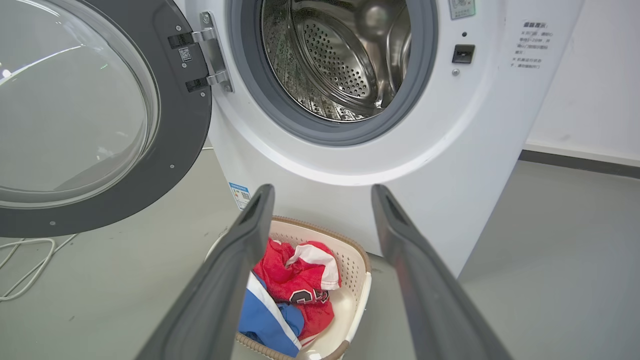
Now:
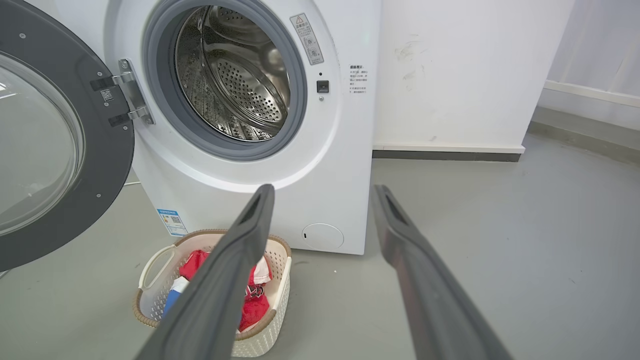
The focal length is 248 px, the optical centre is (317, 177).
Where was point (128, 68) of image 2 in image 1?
[209, 23]
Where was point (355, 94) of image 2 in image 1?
[520, 68]
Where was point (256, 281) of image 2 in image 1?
[323, 286]
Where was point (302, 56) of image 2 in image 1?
[441, 5]
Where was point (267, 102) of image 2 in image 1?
[354, 74]
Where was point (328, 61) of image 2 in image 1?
[483, 14]
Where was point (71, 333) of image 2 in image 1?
[139, 294]
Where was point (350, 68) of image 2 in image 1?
[523, 26]
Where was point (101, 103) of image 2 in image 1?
[179, 64]
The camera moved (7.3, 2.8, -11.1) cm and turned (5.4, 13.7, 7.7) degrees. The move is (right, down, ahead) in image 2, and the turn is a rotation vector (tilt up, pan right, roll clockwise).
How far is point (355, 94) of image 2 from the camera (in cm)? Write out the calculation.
Match in image 1: (520, 68)
Lens distortion: too large to triangulate
Depth: about 43.7 cm
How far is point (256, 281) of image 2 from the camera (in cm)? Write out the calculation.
Match in image 1: (323, 286)
Lens distortion: small
With the camera's turn undone = (323, 286) rotated by (-5.4, -13.7, -7.7) degrees = (279, 319)
Shift in y = 319 - 281 = 38 px
Pixels from centre = 319 - 177 = 142 px
Depth = (focal length * move down - pixels from centre * move ahead) / shift = (248 * 2.8 - 142 * (-11.1)) / 38 = (694.4 - (-1576.2)) / 38 = 2270.6 / 38 = 59.8 cm
